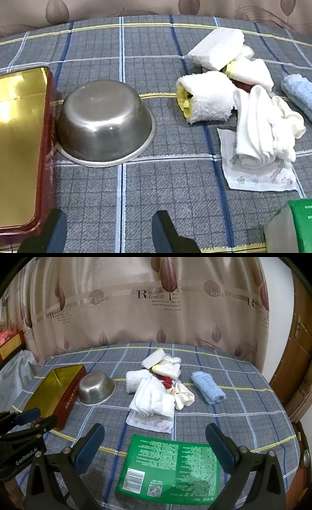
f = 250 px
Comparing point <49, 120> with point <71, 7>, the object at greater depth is point <71, 7>.
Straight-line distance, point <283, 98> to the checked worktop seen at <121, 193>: 30.1 cm.
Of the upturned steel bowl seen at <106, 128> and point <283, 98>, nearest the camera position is the upturned steel bowl seen at <106, 128>.
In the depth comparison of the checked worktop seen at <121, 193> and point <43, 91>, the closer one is the checked worktop seen at <121, 193>.
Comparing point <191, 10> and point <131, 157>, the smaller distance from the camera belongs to point <131, 157>.
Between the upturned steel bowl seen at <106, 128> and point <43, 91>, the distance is 14.5 cm.
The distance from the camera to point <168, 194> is 24.6 cm.
